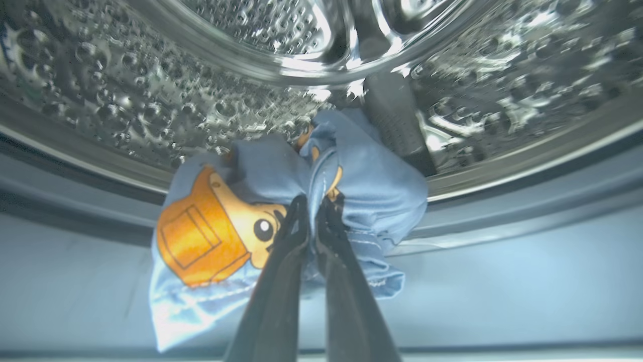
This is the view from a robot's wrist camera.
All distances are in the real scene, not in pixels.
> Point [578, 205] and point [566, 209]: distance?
Measured point to point, point [578, 205] and point [566, 209] are 0.2 inches apart.
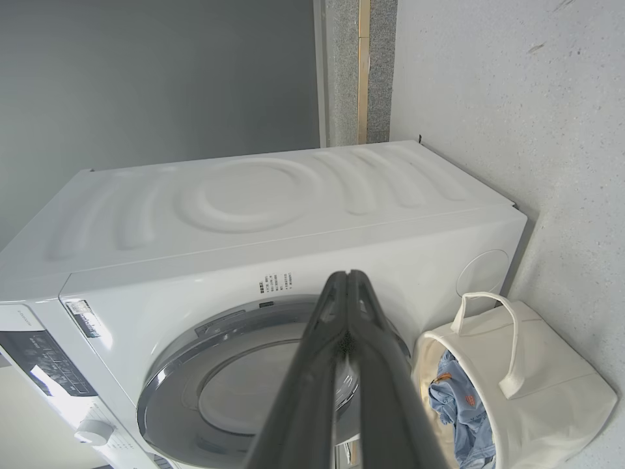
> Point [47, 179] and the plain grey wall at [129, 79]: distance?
Measured point to point, point [47, 179] and the plain grey wall at [129, 79] are 17.6 inches apart.
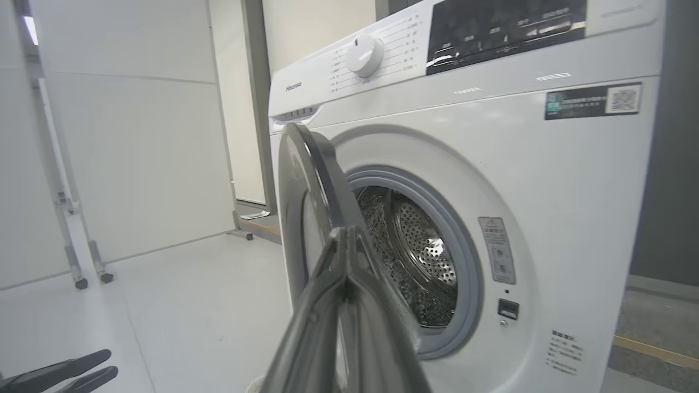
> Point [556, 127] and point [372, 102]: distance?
Measured point to point, point [556, 127] and point [372, 102] are 8.8 inches apart.
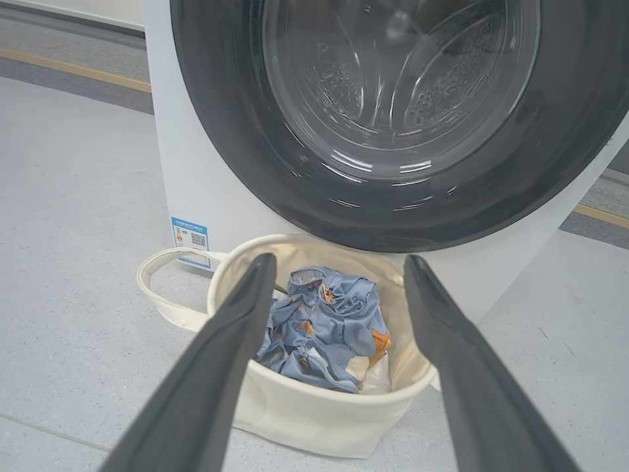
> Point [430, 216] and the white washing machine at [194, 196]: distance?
Measured point to point, point [430, 216] and the white washing machine at [194, 196] are 15.3 inches apart.
